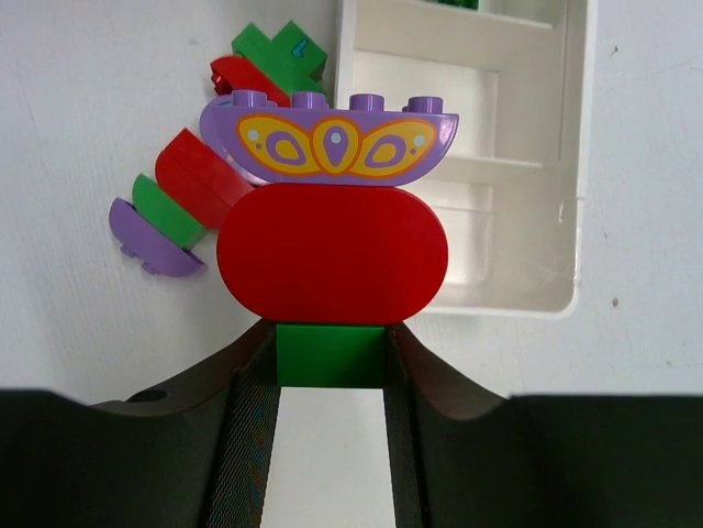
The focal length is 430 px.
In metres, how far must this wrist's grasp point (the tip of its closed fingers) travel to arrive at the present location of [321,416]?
0.18

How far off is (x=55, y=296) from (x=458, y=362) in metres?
0.28

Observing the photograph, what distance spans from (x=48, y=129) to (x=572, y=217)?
0.33 metres

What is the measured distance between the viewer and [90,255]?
0.28m

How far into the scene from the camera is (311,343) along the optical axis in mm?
123

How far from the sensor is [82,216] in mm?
279

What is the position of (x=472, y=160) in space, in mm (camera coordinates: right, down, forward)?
(74, -68, 263)

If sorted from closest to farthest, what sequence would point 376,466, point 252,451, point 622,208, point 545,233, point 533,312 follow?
point 252,451, point 533,312, point 545,233, point 376,466, point 622,208

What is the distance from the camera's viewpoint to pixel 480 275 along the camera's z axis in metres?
0.33

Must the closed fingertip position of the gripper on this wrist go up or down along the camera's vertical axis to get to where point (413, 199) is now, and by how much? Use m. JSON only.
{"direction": "up", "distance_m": 0.035}

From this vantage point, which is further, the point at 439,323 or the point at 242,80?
the point at 439,323

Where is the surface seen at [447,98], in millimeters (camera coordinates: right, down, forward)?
(71, -128, 319)

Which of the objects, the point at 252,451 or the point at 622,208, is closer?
the point at 252,451

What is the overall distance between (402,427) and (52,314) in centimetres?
27.8

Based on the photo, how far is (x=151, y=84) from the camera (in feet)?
0.94

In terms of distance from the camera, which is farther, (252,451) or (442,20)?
(442,20)

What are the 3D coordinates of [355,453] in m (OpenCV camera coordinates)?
(0.003, 0.133, 0.312)

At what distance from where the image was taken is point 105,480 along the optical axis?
47 mm

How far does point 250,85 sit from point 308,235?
19.2 cm

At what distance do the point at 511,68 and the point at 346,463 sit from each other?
1.018ft

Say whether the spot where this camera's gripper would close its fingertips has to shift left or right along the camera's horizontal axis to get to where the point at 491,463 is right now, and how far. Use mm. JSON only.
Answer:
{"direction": "right", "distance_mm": 21}

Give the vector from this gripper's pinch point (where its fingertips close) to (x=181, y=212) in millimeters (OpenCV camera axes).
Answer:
(-97, -52, 111)

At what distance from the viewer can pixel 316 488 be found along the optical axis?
0.31 meters

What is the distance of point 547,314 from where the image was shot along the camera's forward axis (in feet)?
0.78

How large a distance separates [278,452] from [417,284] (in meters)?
0.23

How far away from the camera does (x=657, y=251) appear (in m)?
0.36

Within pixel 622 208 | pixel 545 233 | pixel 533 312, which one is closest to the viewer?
pixel 533 312
